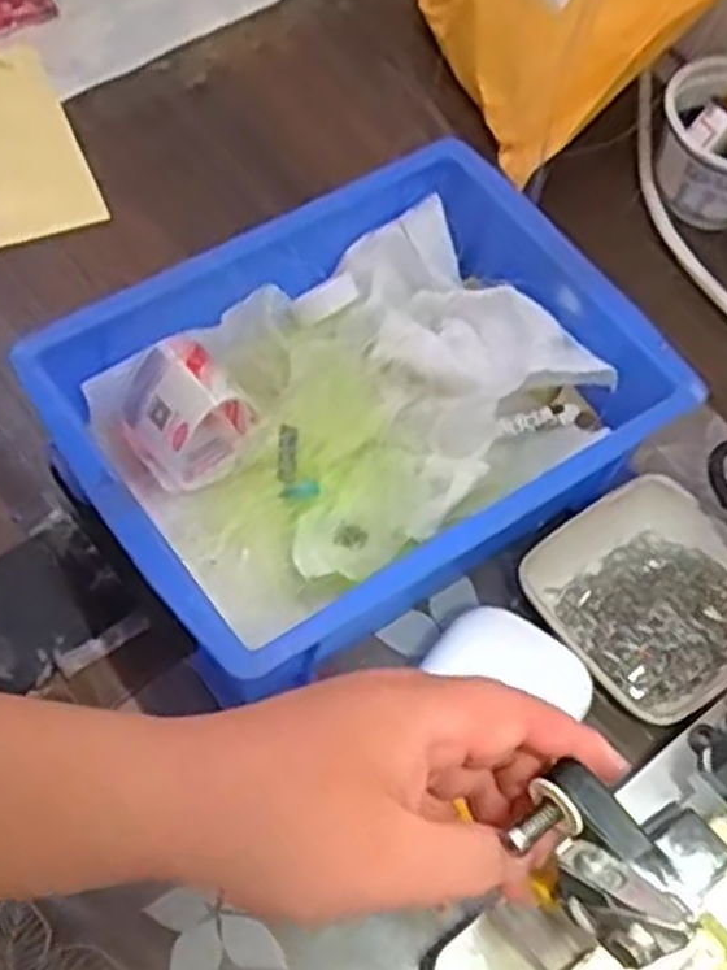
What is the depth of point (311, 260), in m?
0.429
